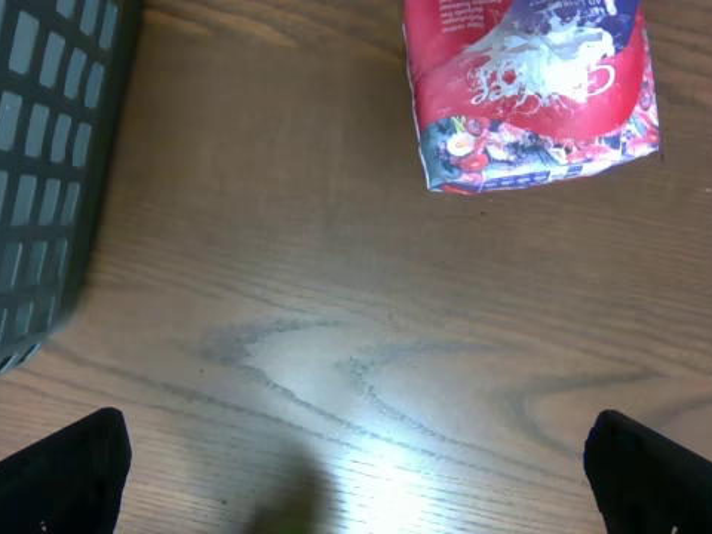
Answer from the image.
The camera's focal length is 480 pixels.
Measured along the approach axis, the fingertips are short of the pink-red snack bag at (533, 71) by 21.2 cm.
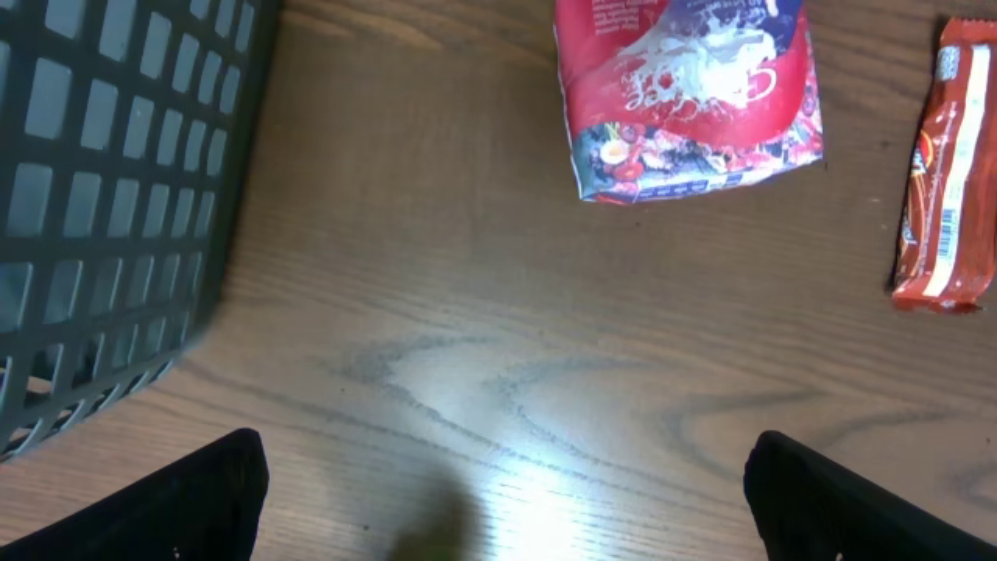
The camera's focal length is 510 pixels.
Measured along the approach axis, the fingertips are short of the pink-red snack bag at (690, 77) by 21.2 cm.
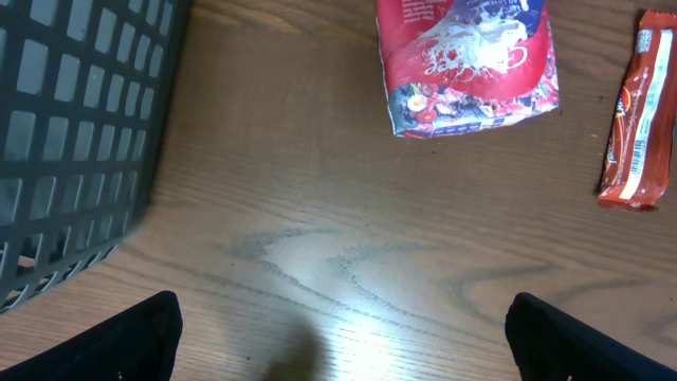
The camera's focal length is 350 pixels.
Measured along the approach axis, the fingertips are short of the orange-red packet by 21.5 cm.
